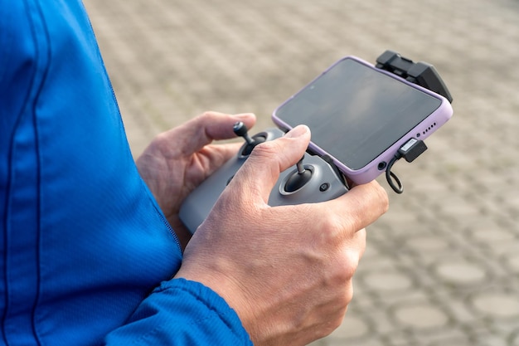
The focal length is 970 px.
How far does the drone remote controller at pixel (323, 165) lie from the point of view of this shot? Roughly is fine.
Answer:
~0.65 meters
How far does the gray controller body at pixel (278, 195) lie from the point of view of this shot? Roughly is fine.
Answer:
~0.65 meters
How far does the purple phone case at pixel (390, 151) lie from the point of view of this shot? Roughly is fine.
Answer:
~0.64 meters
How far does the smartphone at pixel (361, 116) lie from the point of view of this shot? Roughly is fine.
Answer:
~0.68 meters
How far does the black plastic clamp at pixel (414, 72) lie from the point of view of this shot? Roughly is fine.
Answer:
~0.68 meters
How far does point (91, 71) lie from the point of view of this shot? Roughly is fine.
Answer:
~0.53 meters
